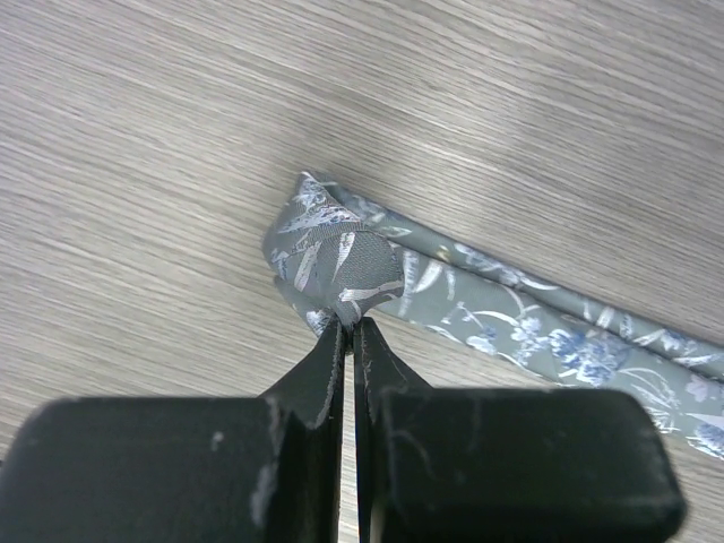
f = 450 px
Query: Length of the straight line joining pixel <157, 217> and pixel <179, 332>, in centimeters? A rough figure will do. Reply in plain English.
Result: The Euclidean distance from pixel <157, 217> to pixel <179, 332> measures 5 cm.
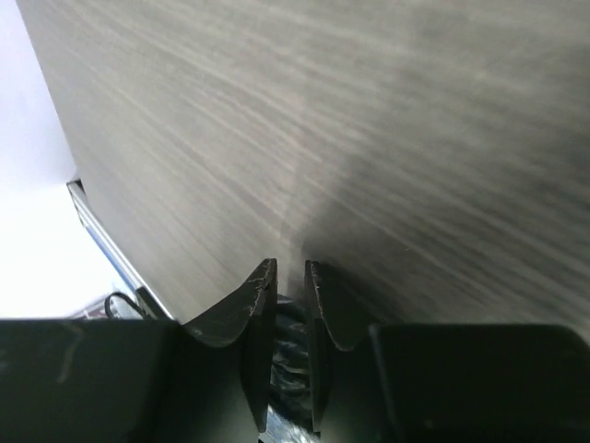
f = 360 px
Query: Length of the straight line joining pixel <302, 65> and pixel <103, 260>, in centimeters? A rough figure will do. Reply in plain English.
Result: The Euclidean distance from pixel <302, 65> to pixel <103, 260> measures 56 cm.
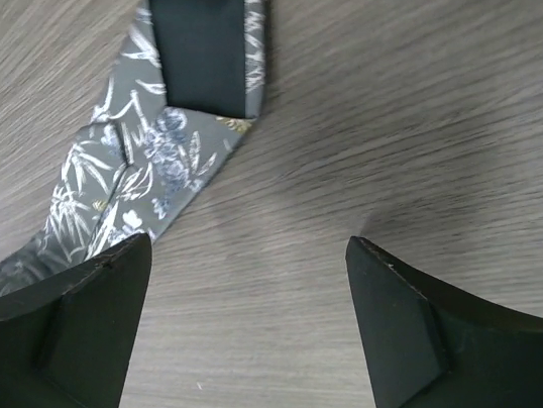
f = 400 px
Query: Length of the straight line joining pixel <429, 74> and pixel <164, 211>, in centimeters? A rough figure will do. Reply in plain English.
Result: The Euclidean distance from pixel <429, 74> to pixel <164, 211> measures 14 cm.
